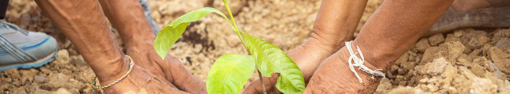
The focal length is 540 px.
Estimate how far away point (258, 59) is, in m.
0.75
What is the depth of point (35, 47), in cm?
111.7
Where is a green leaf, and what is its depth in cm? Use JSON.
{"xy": [179, 28], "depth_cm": 74.1}
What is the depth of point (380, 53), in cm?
75.4
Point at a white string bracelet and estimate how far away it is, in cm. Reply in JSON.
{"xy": [360, 63], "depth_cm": 77.3}
